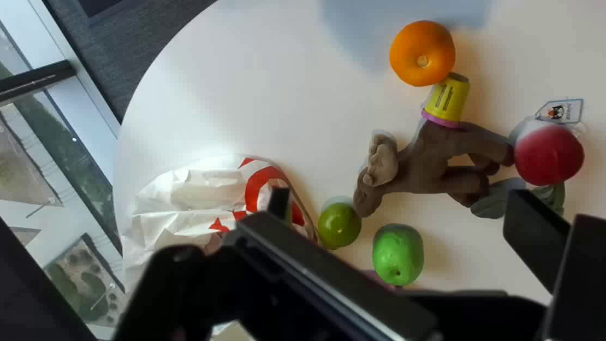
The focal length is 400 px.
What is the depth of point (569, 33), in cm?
46.8
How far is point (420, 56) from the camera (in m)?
0.472
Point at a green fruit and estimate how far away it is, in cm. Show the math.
Location: (399, 250)
Opposite edges: (372, 254), (423, 254)
Size in the image = 423 - 372 = 51 px
Physical size ≈ 7.4 cm
Depth = focal length * physical size / size in the image = 400 * 7.4 / 51 = 58.0 cm
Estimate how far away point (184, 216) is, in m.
0.585
